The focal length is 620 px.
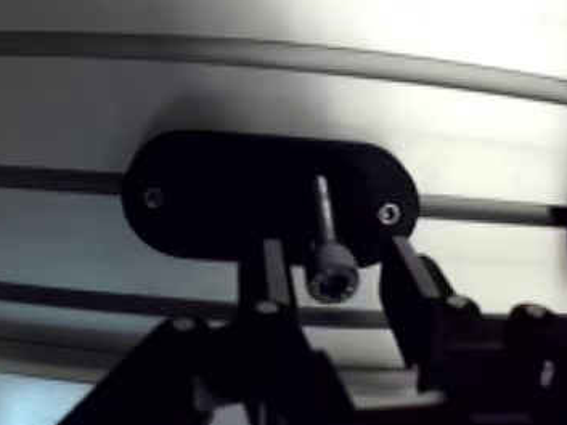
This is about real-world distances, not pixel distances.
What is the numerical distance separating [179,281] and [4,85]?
3.84 inches

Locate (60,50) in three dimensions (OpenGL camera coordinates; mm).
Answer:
(-77, 56, -199)

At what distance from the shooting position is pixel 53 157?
0.209 metres

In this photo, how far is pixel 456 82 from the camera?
21.5 centimetres

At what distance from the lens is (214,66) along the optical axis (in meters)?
0.201

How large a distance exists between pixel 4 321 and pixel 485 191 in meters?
0.200

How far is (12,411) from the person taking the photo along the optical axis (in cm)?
23.8

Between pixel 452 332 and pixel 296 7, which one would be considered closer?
pixel 452 332

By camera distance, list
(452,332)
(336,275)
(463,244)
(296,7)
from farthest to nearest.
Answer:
(463,244) → (296,7) → (336,275) → (452,332)

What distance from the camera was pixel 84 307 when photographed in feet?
0.773

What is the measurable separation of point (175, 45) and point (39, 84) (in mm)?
50

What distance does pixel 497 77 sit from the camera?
21.6 centimetres

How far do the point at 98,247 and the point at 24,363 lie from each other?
0.062 meters

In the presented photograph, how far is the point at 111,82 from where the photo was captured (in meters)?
0.201

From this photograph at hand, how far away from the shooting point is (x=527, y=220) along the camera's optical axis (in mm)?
237

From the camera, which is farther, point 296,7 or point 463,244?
point 463,244

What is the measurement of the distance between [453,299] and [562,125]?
0.113 meters

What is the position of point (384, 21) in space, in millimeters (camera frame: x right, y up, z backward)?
(35, 64, -199)

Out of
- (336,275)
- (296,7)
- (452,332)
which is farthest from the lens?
(296,7)

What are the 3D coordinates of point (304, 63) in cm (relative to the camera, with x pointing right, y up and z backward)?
(0.8, 5.1, -20.8)

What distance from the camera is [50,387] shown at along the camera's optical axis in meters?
0.233

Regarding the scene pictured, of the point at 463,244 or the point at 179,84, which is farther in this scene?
the point at 463,244

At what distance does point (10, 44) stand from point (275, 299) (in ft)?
0.440
